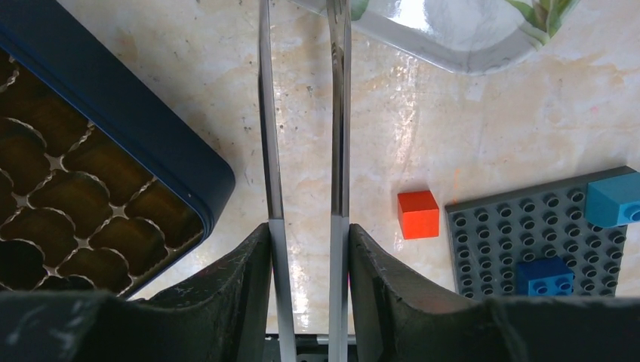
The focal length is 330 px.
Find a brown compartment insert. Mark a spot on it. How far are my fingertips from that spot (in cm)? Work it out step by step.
Where the fingertips would meet: pixel (311, 228), depth ≈ 14.9 cm
Brown compartment insert: pixel (99, 157), depth ≈ 20.8 cm
Forward = object depth − fingertip depth = 20.8 − 14.9 = 5.9 cm
Right of the fingertips ≈ -13.8 cm
Down from the fingertips ≈ -3.7 cm
Total distance = √(forward² + right² + down²) = √(5.9² + (-13.8)² + (-3.7)²) = 15.5 cm
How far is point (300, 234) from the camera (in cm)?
27.1
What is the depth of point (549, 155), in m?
0.228
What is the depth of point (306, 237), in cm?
27.3
